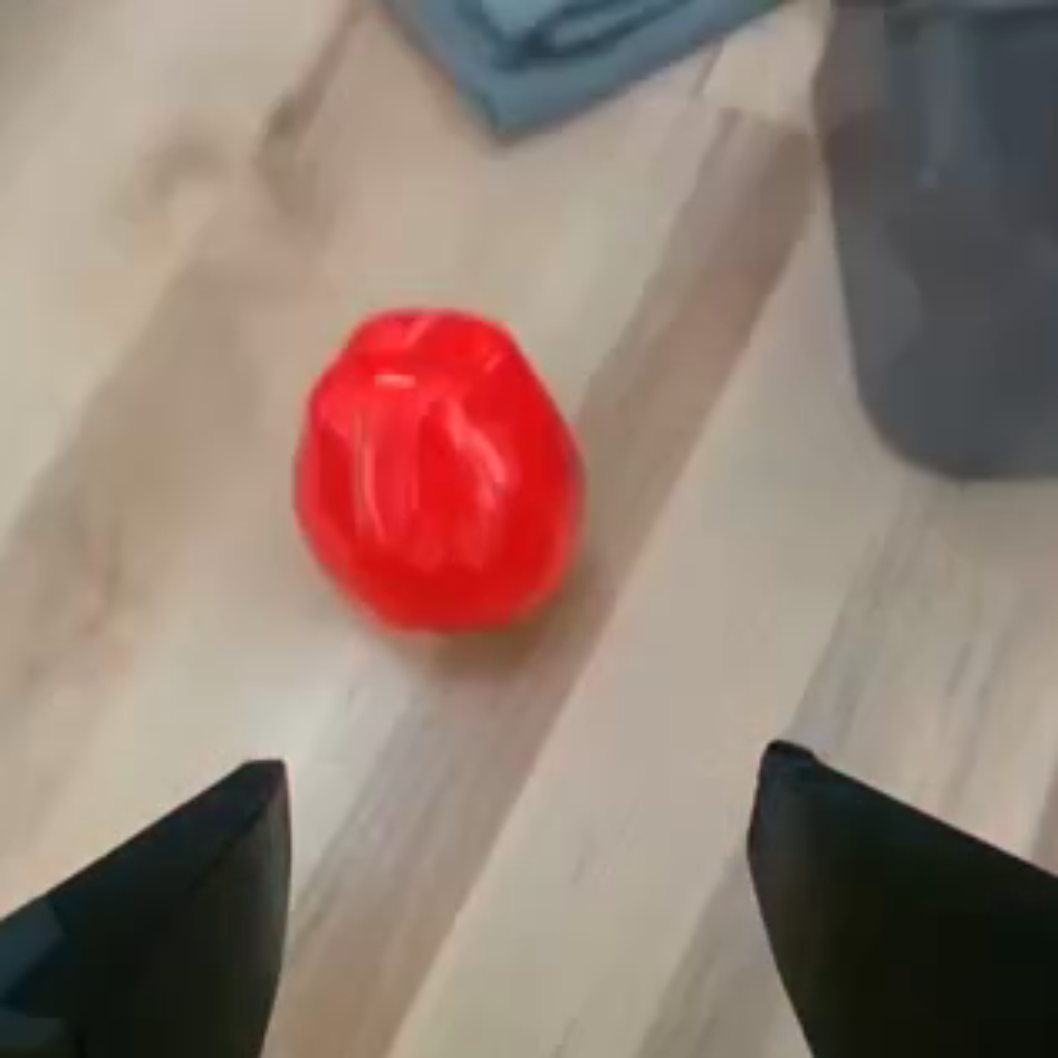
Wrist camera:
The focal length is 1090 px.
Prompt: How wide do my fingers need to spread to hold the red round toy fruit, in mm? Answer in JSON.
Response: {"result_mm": 52}

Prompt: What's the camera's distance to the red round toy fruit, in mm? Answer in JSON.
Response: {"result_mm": 191}

